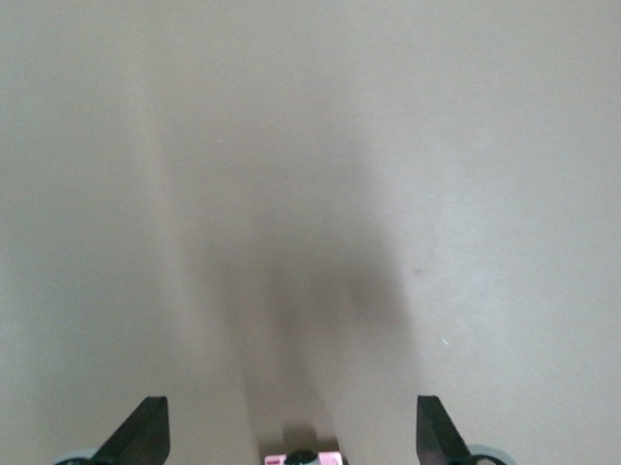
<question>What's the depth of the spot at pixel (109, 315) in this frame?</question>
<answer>11.5 in.</answer>
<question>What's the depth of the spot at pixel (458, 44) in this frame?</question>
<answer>10.0 in.</answer>
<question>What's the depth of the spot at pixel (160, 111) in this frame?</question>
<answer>11.3 in.</answer>
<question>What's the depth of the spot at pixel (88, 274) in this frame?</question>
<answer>11.6 in.</answer>
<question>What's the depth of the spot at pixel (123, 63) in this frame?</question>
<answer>11.5 in.</answer>
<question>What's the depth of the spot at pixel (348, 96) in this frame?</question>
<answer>10.4 in.</answer>
